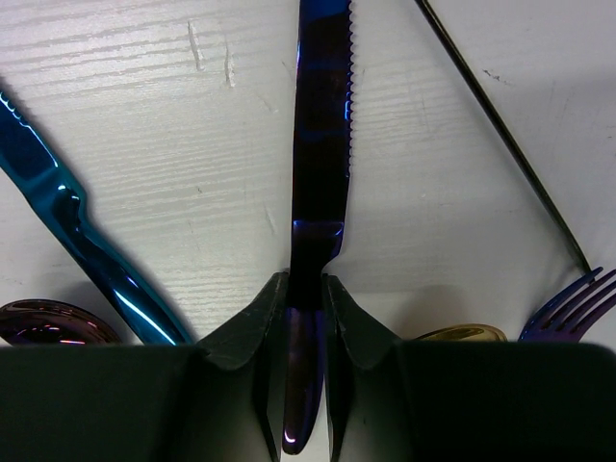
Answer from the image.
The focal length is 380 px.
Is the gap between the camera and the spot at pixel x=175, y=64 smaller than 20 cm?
yes
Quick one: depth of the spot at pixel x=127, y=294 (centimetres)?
15 cm
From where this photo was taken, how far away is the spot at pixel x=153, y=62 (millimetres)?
127 mm
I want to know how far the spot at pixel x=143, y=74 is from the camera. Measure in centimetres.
13 cm
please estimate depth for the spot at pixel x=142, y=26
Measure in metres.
0.12 m
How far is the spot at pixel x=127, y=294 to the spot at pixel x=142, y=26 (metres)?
0.10 m
